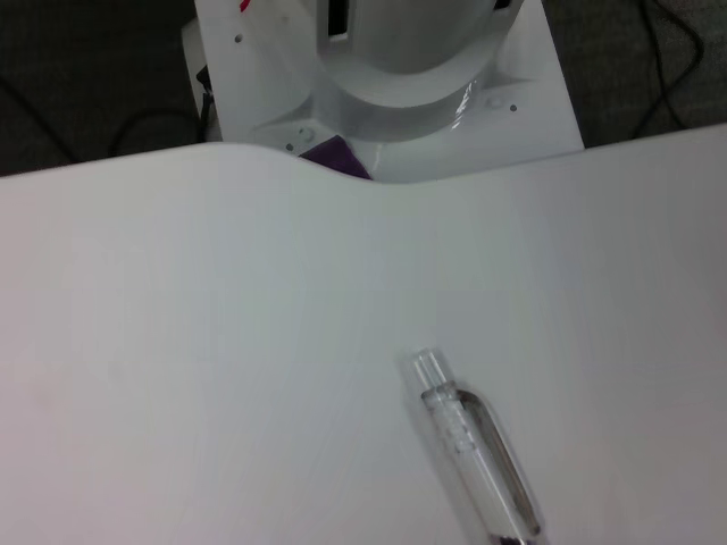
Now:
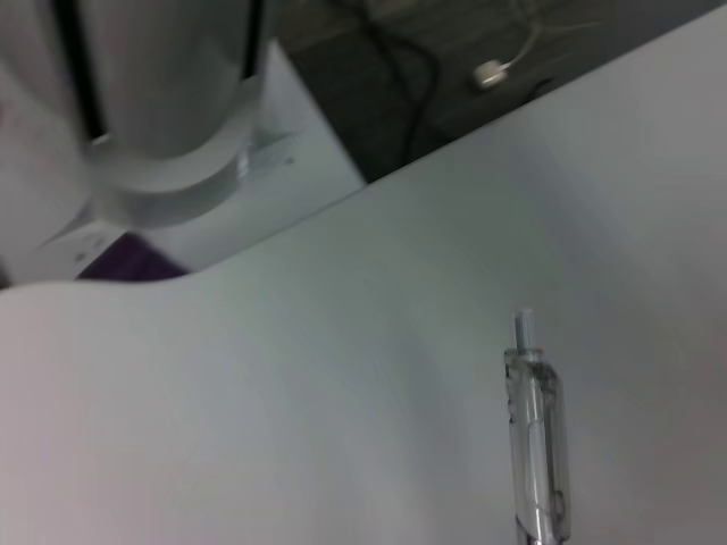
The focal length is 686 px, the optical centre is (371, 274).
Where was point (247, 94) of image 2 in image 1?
[495, 26]
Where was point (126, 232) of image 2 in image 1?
[337, 135]
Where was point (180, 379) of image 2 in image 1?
[361, 286]
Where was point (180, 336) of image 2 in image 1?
[374, 242]
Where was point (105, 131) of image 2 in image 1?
[345, 30]
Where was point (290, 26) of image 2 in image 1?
out of view
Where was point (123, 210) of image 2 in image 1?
[338, 114]
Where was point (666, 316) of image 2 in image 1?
out of view
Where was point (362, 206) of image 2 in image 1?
[613, 160]
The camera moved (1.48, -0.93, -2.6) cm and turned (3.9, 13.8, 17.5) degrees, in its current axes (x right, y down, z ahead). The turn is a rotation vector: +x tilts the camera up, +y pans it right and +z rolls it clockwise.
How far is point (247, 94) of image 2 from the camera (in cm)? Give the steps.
Match in image 1: (495, 26)
Lens distortion: small
Corrected for the turn = (495, 26) rotated by (-3.9, -13.8, -17.5) degrees = (259, 77)
Disparity in y = 77 - 94 = -17 px
Pixels from centre = 77 - 274 = -197 px
Depth = (focal length · move down - pixels from centre · move ahead) / disparity = (686 · (-0.93) - (-197) · (-2.6)) / (-17) = (-637.98 - 512.2) / (-17) = -1150.18 / (-17) = 67.7 cm
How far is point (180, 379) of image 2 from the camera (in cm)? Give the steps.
Match in image 1: (361, 286)
Lens distortion: small
Corrected for the turn = (361, 286) rotated by (-3.9, -13.8, -17.5) degrees = (206, 362)
Disparity in x = 206 - 180 = 26 px
Pixels from centre = 206 - 371 = -165 px
Depth = (focal length · move right - pixels from centre · move ahead) / disparity = (686 · 1.48 - (-165) · (-2.6)) / 26 = (1015.28 - 429) / 26 = 586.28 / 26 = 22.5 cm
